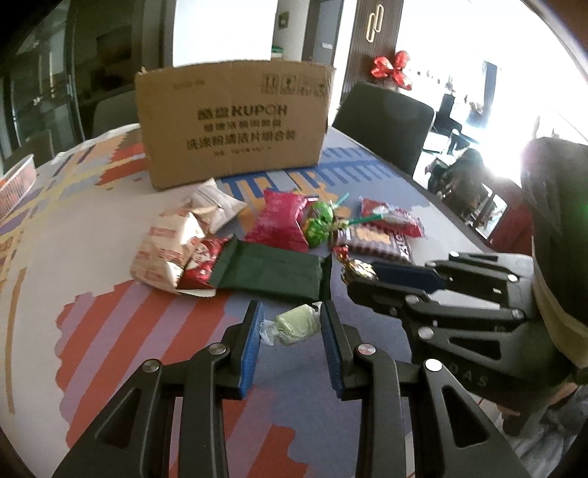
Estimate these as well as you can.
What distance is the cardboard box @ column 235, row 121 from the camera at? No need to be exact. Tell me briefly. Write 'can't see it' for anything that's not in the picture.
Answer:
About 218 mm from the camera.
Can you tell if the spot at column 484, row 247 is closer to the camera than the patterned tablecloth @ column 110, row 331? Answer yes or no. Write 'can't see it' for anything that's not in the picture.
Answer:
no
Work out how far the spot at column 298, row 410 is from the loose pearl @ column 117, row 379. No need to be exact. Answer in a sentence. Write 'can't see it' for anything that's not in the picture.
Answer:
can't see it
